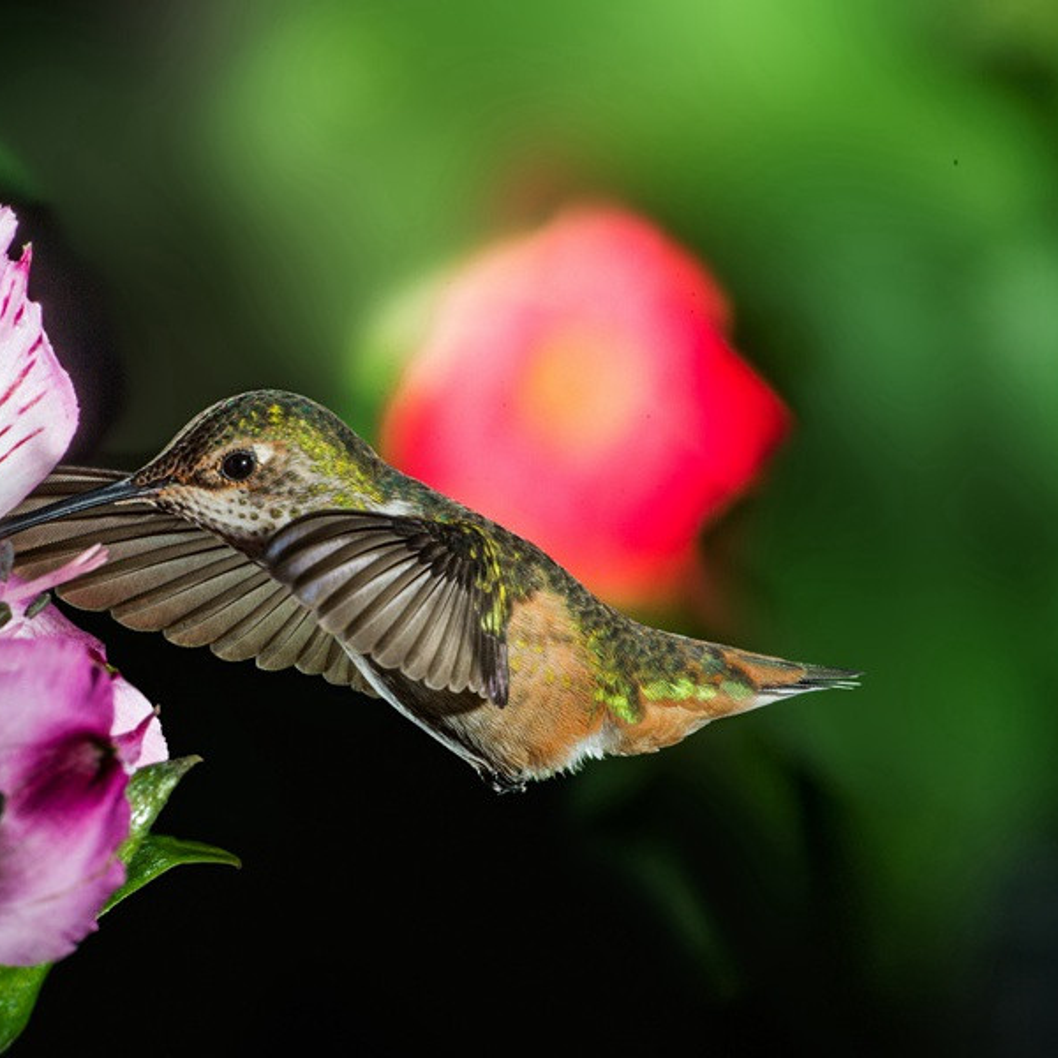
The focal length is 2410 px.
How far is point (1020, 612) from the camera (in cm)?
32.8
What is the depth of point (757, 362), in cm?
32.3
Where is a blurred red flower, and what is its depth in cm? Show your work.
Position in the image: (586, 399)
Edge pixels: (452, 275), (706, 519)
Apparent span = √((706 - 452)² + (519 - 275)²) = 352 px
Actual span ≈ 4.7 cm
Distance from the camera = focal length × actual span / apparent span = 2410 × 4.7 / 352 = 32.2 cm
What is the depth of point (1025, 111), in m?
0.326
